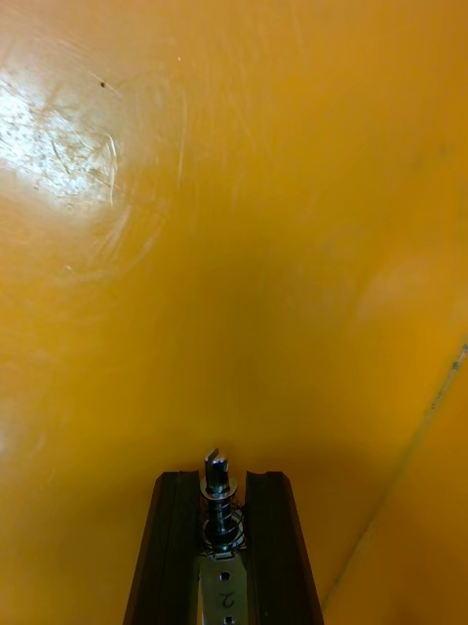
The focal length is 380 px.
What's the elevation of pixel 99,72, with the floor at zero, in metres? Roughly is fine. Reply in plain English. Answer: Its height is 0.00 m.
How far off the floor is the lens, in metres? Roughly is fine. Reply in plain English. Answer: It's 0.09 m up.
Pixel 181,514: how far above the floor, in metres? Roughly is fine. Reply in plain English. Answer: Its height is 0.02 m.
